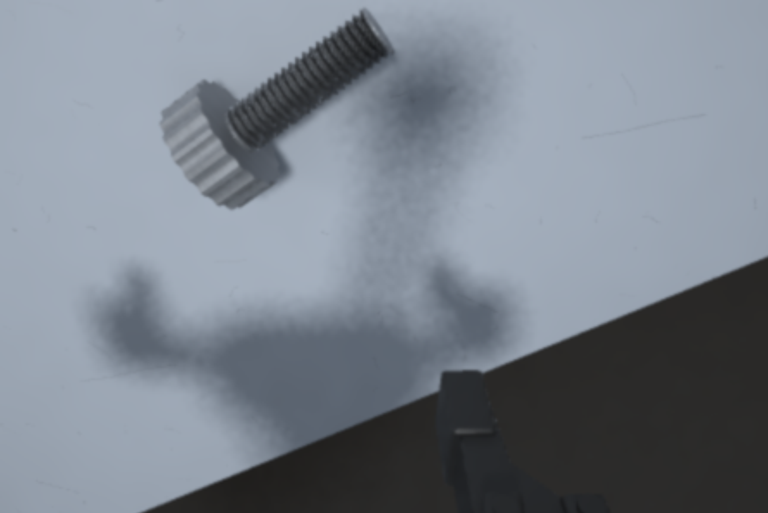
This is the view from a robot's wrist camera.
What's the remaining forward stroke to the bolt (millimetres)? A rough figure will do. Say it as you would aloud.
seventy-four millimetres
How far apart sideways are the gripper tips and the point at (x=202, y=349), and in what direction (millimetres)? A rough figure will do. Say it as you would aloud.
left by twenty-eight millimetres
What is the forward (approach-axis) distance from the jaw tips to the point at (x=202, y=349) (millimetres)? A rough figure will do. Say it as you would aloud.
ninety-three millimetres
